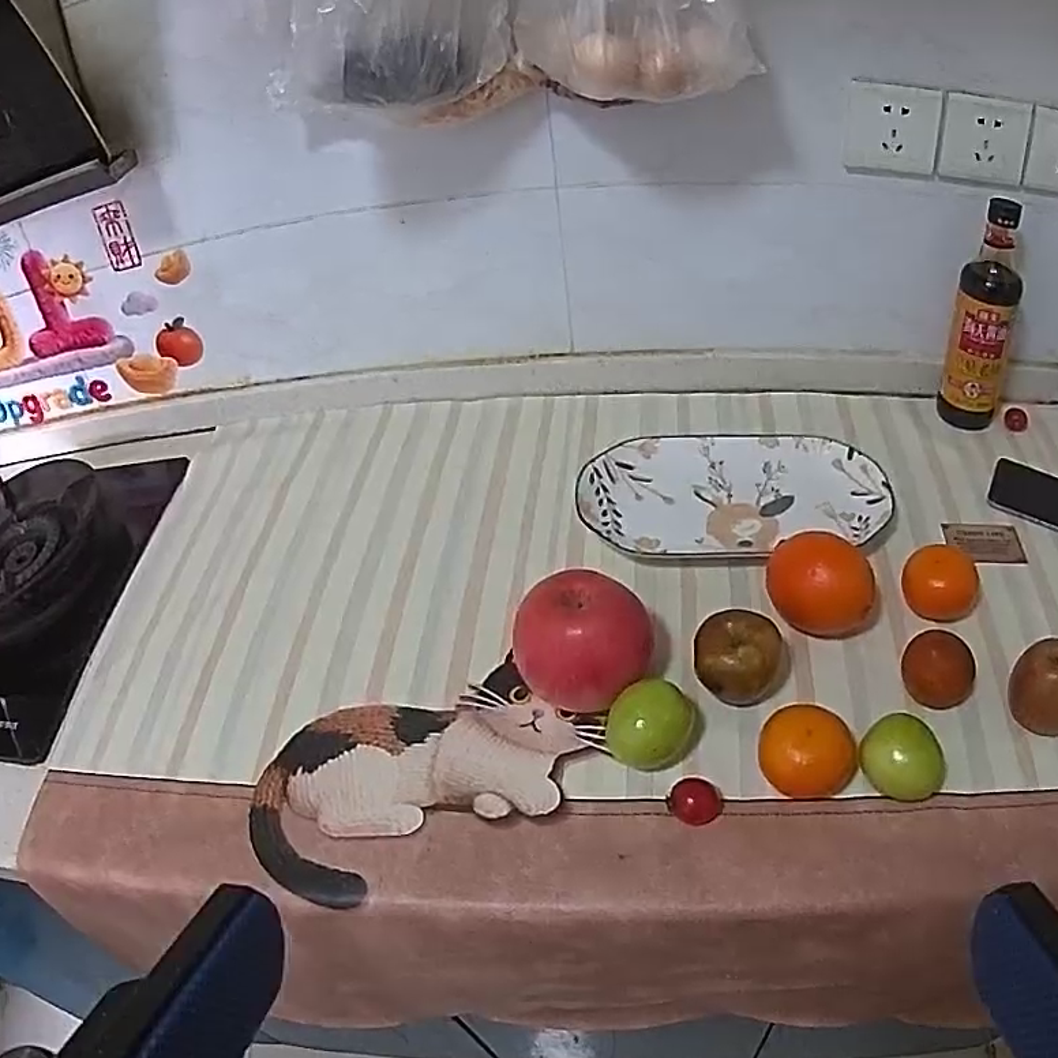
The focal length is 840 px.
<question>Which is the smaller object in reality, the brown apple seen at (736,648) or the plate seen at (653,495)?</question>
<answer>The brown apple.</answer>
<question>For moving the small red fruit seen at (690,802) to the plate seen at (653,495), state the direction in the image: up or down.</question>
<answer>Up.</answer>
<question>Quick one: the orange seen at (805,747) wider than 14 centimetres?</question>
<answer>Nope.</answer>
<question>quick one: in the image, would the orange seen at (805,747) go down or up to get to the plate seen at (653,495)?</question>
<answer>Up.</answer>
